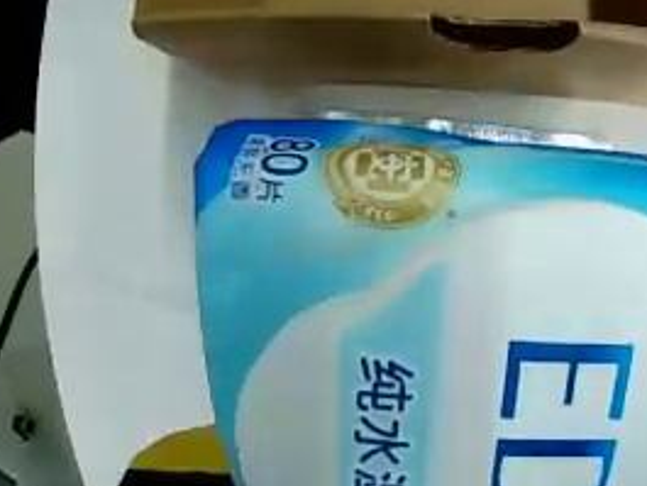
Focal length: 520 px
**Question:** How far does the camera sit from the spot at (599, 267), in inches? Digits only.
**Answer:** 2.3

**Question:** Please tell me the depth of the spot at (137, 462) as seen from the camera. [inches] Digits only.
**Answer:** 3.5

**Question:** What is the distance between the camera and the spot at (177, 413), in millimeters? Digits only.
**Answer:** 218

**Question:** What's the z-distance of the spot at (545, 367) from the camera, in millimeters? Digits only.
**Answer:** 61

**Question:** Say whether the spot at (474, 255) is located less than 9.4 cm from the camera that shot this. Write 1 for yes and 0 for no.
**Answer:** 1

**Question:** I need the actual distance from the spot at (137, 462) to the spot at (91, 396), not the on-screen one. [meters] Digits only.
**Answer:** 0.161

